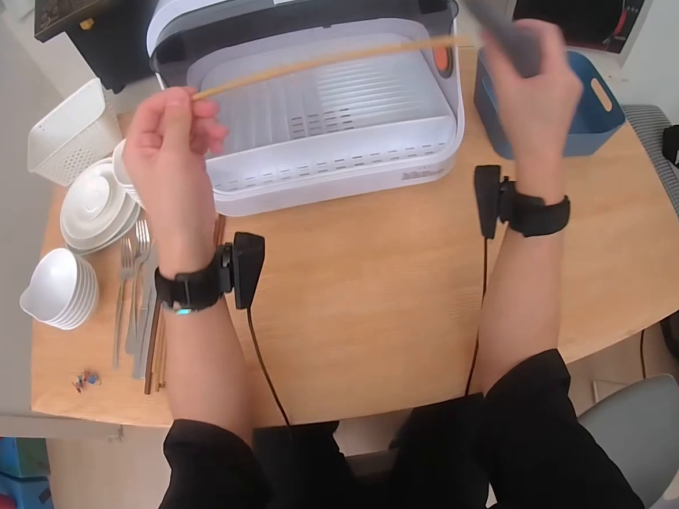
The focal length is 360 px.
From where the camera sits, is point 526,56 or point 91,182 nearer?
point 526,56

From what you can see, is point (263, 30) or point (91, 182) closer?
point (263, 30)

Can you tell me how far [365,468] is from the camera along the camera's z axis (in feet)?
1.831

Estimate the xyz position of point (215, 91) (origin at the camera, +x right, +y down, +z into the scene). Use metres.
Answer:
(-0.093, -0.124, 0.239)

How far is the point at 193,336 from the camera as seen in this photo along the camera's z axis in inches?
11.63

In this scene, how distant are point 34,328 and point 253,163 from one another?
1.477 feet

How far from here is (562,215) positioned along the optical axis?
0.906ft

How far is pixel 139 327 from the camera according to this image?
1.397 feet

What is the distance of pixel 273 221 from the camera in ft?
1.576

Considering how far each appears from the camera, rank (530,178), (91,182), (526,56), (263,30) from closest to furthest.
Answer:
(526,56)
(530,178)
(263,30)
(91,182)

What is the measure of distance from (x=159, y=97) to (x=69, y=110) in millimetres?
449

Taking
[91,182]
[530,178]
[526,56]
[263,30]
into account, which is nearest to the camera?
[526,56]

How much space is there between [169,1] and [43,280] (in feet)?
1.325

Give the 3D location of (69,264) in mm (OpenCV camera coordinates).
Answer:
(-360, 19, 378)

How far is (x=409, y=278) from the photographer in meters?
0.431

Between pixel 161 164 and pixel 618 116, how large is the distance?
620 millimetres

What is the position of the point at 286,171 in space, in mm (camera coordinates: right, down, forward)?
(-70, -110, 460)

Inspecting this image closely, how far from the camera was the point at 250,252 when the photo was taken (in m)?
0.300

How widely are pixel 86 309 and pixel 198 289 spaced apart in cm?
25.5

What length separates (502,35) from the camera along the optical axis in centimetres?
21.7

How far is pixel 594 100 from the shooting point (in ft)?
1.458

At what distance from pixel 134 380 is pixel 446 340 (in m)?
0.399
